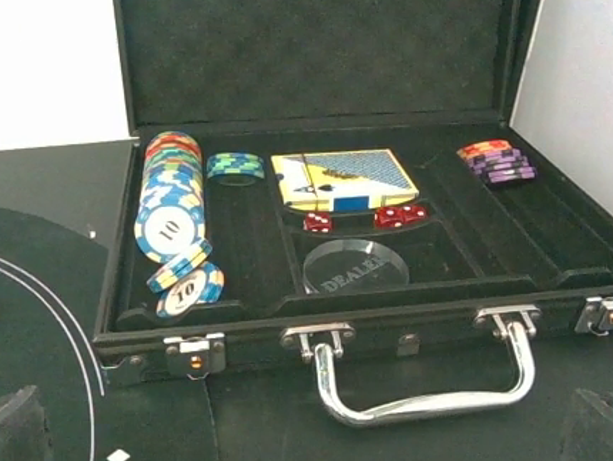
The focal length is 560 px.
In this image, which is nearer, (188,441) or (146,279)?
(188,441)

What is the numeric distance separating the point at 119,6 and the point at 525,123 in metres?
0.318

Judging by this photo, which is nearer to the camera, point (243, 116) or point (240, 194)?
point (240, 194)

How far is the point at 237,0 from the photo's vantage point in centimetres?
38.4

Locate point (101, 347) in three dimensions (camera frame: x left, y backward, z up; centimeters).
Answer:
(9.0, -24.3, -5.2)

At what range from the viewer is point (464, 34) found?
425mm

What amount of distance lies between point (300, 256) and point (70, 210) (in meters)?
0.177

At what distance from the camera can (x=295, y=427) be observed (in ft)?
0.812

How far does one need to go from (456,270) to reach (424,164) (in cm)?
11.8

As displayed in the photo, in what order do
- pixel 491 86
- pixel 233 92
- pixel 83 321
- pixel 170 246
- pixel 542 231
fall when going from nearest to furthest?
pixel 83 321, pixel 170 246, pixel 542 231, pixel 233 92, pixel 491 86

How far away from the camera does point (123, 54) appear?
38.4 cm

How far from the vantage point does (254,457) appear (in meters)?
0.235

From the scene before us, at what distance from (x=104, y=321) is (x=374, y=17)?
11.31 inches

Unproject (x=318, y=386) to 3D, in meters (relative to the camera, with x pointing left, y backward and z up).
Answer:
(-0.005, -0.244, -0.068)

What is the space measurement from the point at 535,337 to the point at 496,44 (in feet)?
0.805

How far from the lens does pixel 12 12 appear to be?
0.403 metres

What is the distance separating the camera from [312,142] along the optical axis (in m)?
0.426

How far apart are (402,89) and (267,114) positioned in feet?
0.352

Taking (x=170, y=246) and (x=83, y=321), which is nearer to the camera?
(x=83, y=321)

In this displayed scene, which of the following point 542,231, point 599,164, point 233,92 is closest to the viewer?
point 542,231

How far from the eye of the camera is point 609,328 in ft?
0.965

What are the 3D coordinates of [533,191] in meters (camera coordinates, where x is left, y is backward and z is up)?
(-0.153, -0.380, 0.026)

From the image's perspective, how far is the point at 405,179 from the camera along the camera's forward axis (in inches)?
15.30
